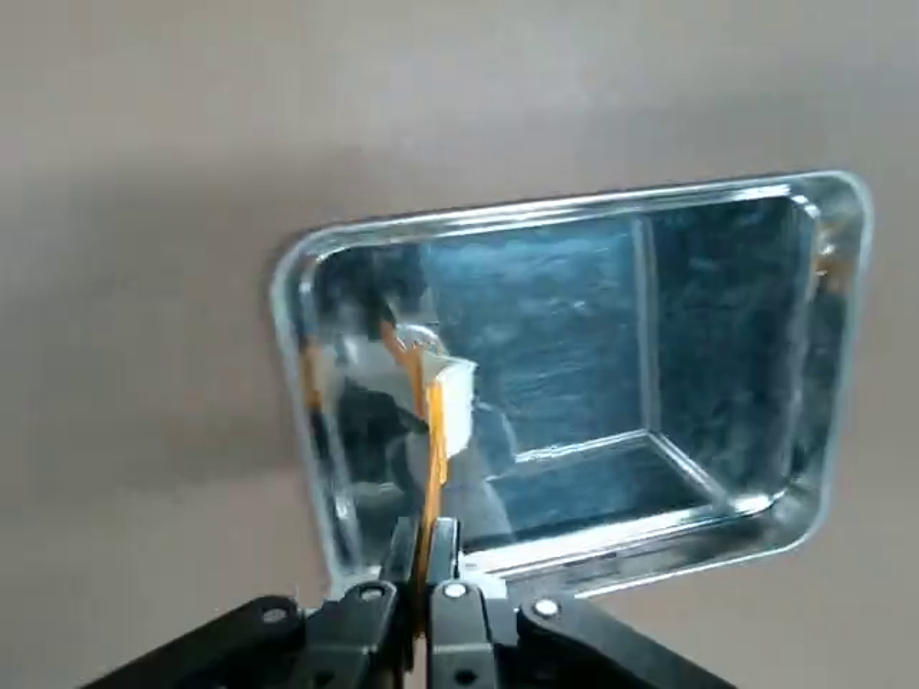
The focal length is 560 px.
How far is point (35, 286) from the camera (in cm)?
21.5
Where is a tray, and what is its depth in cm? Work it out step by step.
Location: (655, 336)
Endpoints: (298, 428), (847, 364)
Size in pixels = √((847 - 298)² + (428 - 364)²) = 553 px
Physical size ≈ 27.2 cm
Depth = focal length · physical size / size in pixels = 560 · 27.2 / 553 = 27.5 cm
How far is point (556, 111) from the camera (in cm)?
23.3
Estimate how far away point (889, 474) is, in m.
0.338
